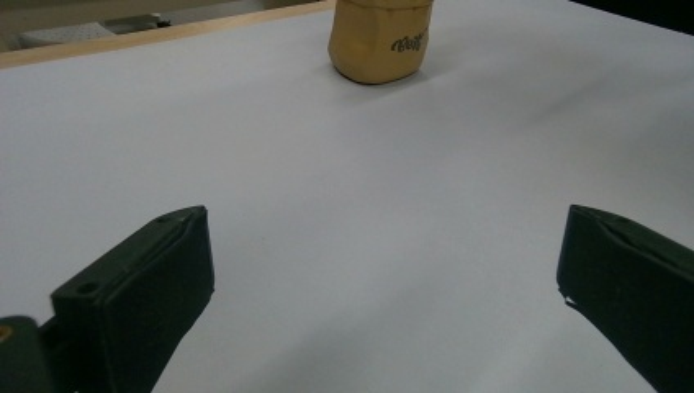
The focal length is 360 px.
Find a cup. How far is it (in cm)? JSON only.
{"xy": [378, 36], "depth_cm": 26.9}
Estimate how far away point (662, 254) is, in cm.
6.6
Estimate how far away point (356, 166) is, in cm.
22.1
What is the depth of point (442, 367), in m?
0.14
